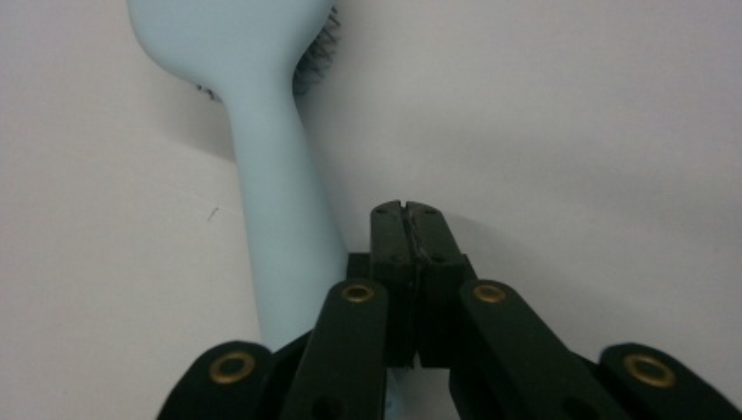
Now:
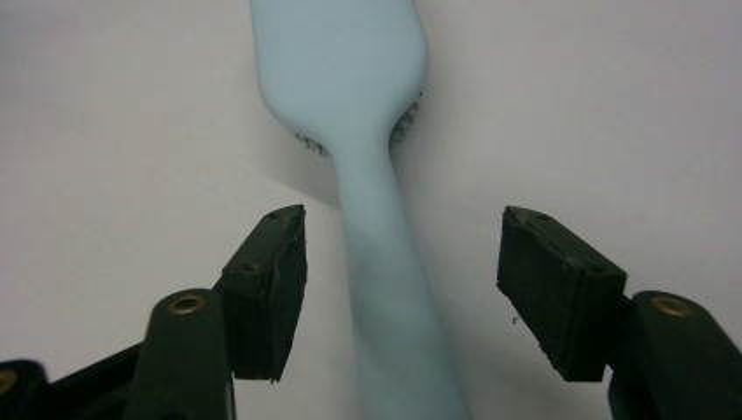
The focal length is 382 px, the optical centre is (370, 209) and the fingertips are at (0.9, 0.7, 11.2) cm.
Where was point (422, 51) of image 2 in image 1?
out of view
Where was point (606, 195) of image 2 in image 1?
[550, 124]
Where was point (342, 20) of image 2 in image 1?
out of view
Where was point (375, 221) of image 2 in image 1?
[272, 167]
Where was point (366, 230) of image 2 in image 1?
[262, 177]
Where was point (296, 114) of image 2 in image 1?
[178, 56]
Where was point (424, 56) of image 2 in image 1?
out of view
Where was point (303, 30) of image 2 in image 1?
out of view
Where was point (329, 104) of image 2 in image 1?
[216, 40]
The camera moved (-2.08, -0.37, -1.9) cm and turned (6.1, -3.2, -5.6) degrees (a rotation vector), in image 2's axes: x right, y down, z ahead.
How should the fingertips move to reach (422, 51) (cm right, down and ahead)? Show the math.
Same point in image 1: out of view, so can't triangulate
Depth: about 14.8 cm
Right of the camera = (x - centre x) * depth / focal length = (422 - 370) * 14.8 / 382 = 2.0 cm
Down from the camera = (y - centre y) * depth / focal length = (51 - 209) * 14.8 / 382 = -6.1 cm
Offset = (right, down, depth) - fingertips = (2.0, -6.1, 14.8) - (0.9, 0.7, 11.2) = (1.1, -6.8, 3.6) cm
Between the fingers? no
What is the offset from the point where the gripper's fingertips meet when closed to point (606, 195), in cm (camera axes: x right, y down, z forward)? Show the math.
Same point in image 1: (550, 124)
Lens distortion: small
With the camera's turn undone = (550, 124) rotated by (-6.1, 3.2, 5.6) degrees = (579, 183)
Shift in x = 579 - 606 = -27 px
Pixels from centre = 579 - 370 = 209 px
Depth = (focal length * move right - pixels from centre * move ahead) / shift = (382 * (-2.08) - 209 * (-1.9)) / (-27) = (-794.56 - (-397.1)) / (-27) = -397.46 / (-27) = 14.7 cm
Right of the camera = (x - centre x) * depth / focal length = (606 - 370) * 14.7 / 382 = 9.1 cm
Down from the camera = (y - centre y) * depth / focal length = (195 - 209) * 14.7 / 382 = -0.5 cm
Offset = (right, down, depth) - fingertips = (9.1, -0.5, 14.7) - (0.9, 0.7, 11.2) = (8.2, -1.2, 3.5) cm
Between the fingers? no
